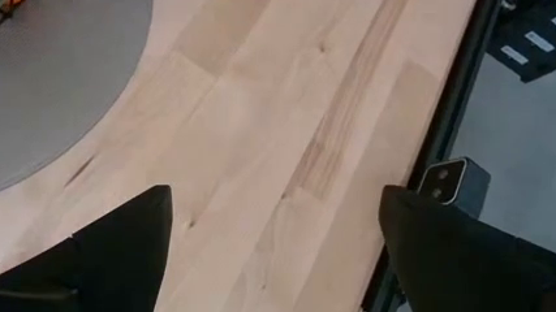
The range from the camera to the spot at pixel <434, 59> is 45.0 centimetres.
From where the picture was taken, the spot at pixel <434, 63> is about 44.8 centimetres away.
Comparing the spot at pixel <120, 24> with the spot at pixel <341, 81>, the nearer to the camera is the spot at pixel <120, 24>.
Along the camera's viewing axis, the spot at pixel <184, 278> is 28.8 centimetres out.
